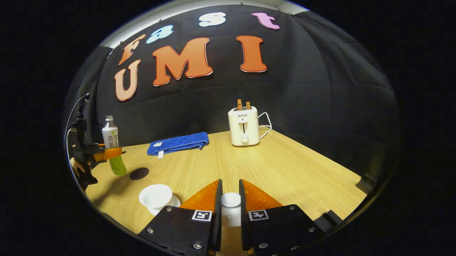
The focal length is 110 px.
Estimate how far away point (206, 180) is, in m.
0.30
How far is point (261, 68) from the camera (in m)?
0.63
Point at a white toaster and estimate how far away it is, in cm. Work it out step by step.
Pixel: (243, 118)
Opposite edges: (229, 125), (258, 123)
Size in pixels = √((258 - 229)² + (125 - 123)²) = 29 px
True size ≈ 12.9 cm
Depth = focal length × true size / size in pixels = 110 × 12.9 / 29 = 48.9 cm
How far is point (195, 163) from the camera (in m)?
0.42
